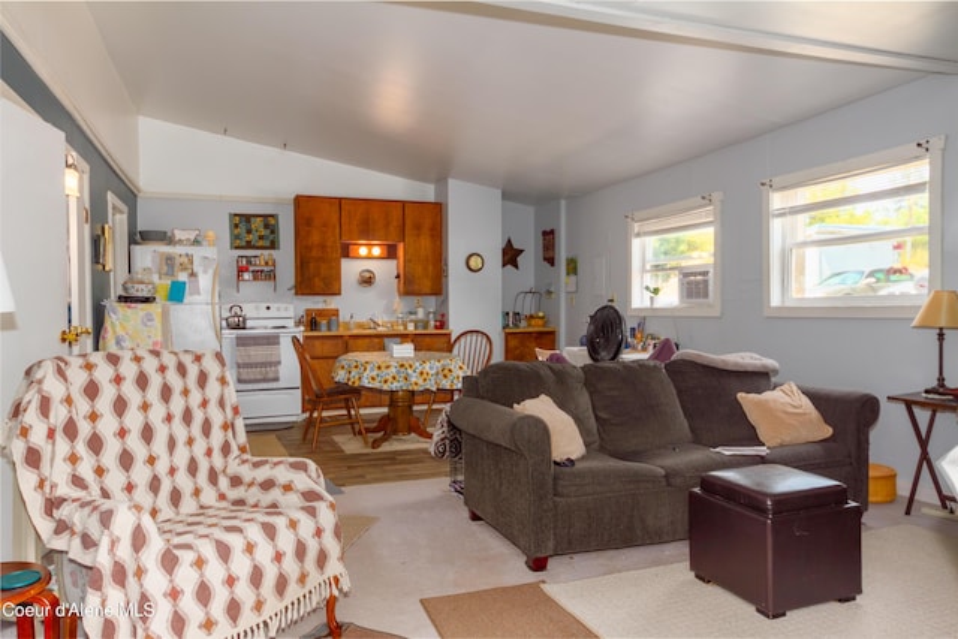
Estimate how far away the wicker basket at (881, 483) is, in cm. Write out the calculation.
Endpoints: (882, 464), (882, 504)
Real size ≈ 23.7 cm
Size in pixels = 504 − 464 = 40 px
Focal length ≈ 670 px
Distance from the camera = focal length × real size / size in pixels = 670 × 23.7 / 40 = 397.0 cm
